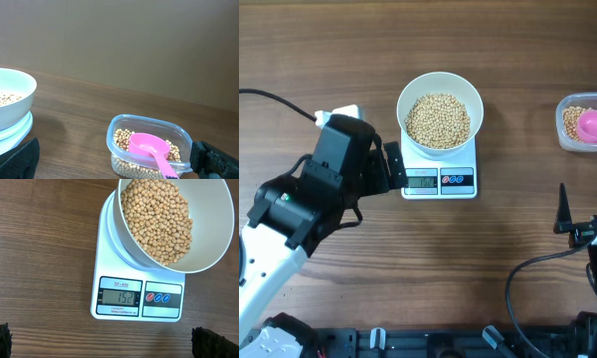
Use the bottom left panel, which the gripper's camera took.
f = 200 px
How much do I need to move up or down, in my own frame, to center the gripper on the bowl at 215,213, in metres? Positive means up. Answer: 0.019
In this wrist-cam shot, is the bowl at 215,213 on the left or the right side of the fingers? Answer: right
For alignment with the scale at 137,279, would you move the gripper left or right? Answer: right
What forward advance puts the fingertips level with the bowl at 215,213, in metres? Answer: 0.216
